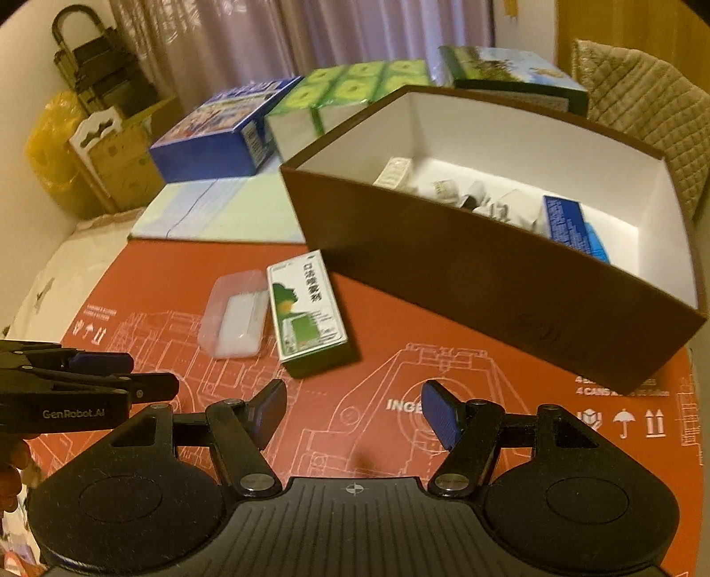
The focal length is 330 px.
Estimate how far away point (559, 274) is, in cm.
17.2
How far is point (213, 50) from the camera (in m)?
1.176
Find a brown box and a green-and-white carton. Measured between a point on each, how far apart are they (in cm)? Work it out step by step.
Brown box: pixel (607, 323), depth ≈ 16.9 cm
Green-and-white carton: pixel (311, 337), depth ≈ 25.9 cm
Difference across the image ≈ 19.8 cm
Depth difference = 25.9 - 16.9 = 9.0 cm
Total distance = √(difference across the image² + depth difference²) = √(19.8² + 9.0²) = 21.7 cm
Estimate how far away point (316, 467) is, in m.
0.224
